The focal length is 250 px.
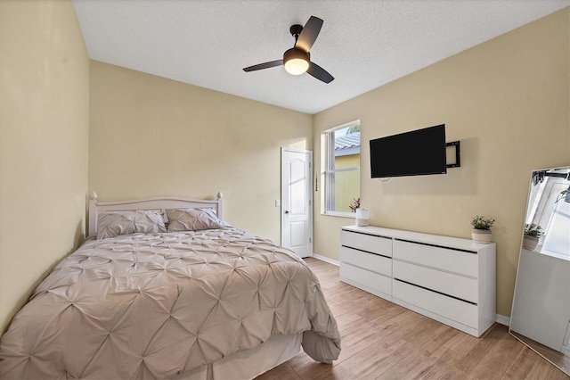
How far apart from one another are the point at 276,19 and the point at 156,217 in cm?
244

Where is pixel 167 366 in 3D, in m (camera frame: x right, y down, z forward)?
(-0.57, 0.85, 1.19)

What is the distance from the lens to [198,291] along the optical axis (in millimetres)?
1319

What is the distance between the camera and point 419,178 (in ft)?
10.00

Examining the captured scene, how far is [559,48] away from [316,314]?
2.96 m

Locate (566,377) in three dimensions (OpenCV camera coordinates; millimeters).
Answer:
(1903, 1266, 1657)

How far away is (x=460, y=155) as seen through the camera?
2.68 meters

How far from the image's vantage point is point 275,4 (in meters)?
2.02

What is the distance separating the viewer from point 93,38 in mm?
2490

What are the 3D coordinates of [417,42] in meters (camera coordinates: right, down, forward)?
(1.35, -1.50, 2.50)

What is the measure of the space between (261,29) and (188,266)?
217 centimetres

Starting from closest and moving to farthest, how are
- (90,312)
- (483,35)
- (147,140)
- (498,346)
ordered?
(90,312), (498,346), (483,35), (147,140)

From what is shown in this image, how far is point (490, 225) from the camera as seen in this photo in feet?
7.98

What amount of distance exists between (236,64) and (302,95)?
49.8 inches

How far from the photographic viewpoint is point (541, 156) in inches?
85.3

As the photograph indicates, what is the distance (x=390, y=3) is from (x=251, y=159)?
2692 mm

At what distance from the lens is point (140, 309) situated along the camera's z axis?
116 cm

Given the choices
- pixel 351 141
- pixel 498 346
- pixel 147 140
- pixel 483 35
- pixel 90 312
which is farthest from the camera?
pixel 351 141

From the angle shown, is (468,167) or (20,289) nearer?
(20,289)

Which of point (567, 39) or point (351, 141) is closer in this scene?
point (567, 39)

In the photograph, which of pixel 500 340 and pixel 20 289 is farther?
pixel 500 340

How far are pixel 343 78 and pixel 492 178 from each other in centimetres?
206

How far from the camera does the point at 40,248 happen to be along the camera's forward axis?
145 centimetres
